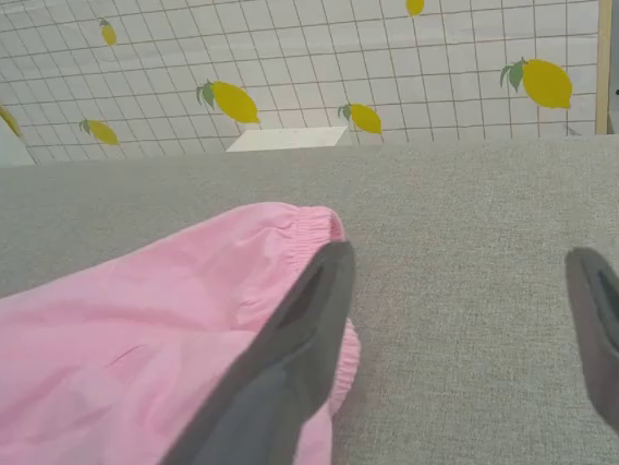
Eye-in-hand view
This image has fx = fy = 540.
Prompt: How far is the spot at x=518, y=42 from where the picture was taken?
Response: Estimated at 79.2 cm.

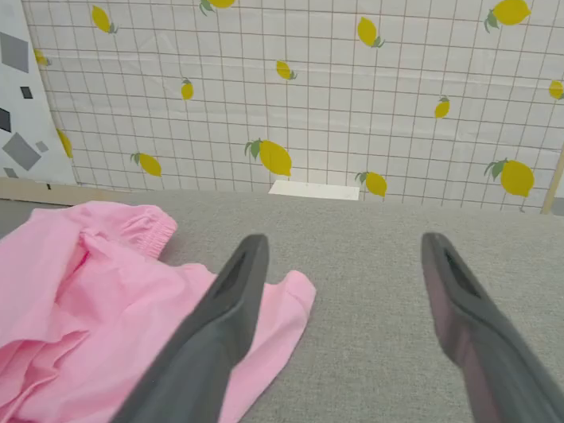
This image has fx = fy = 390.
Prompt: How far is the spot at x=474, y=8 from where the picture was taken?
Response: Estimated at 72.3 cm.

